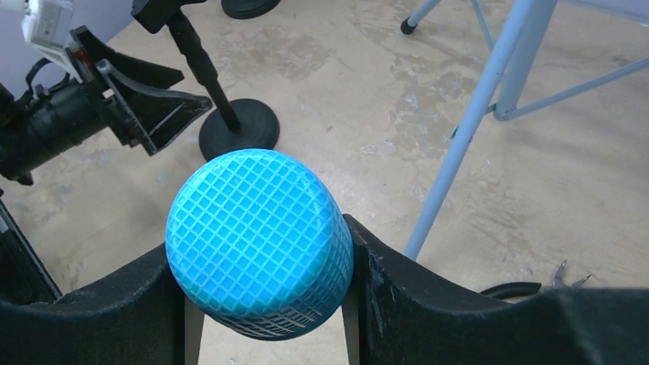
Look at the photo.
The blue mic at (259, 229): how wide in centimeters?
4.8 cm
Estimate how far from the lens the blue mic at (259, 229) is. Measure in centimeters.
8.3 cm
